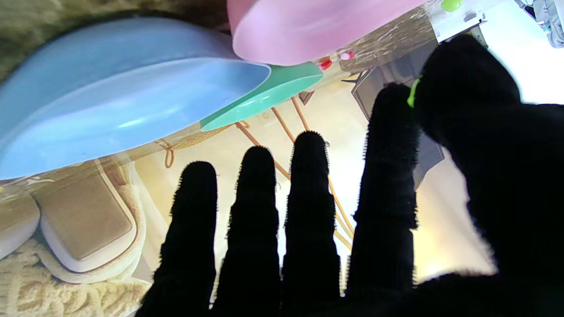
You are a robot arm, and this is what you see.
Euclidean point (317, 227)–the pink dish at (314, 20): 126 millimetres.
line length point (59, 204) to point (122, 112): 322 millimetres.
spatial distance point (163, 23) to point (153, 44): 10 millimetres.
